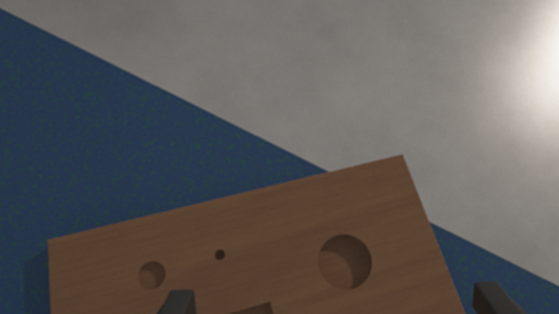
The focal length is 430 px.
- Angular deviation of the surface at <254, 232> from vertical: 90 deg
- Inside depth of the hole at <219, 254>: 0.3 cm
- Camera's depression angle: 67 deg
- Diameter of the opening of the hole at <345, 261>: 2.6 cm
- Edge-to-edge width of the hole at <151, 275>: 1.3 cm
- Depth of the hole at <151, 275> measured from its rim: 0.3 cm
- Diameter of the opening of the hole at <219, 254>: 0.5 cm
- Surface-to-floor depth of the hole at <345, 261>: 0.6 cm
